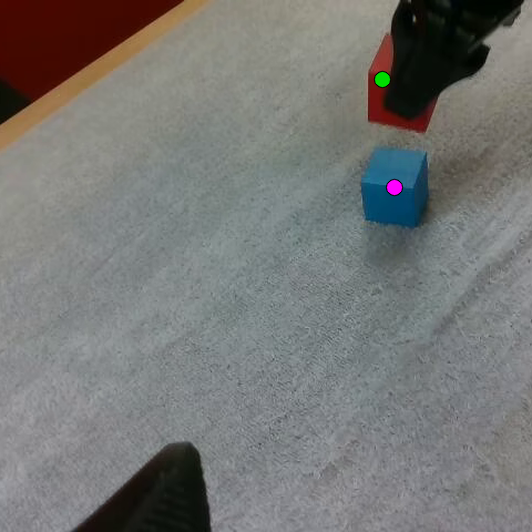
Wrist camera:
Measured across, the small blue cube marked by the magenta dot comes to 51 mm.
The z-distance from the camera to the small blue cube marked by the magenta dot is 468 mm.
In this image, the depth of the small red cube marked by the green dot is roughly 397 mm.
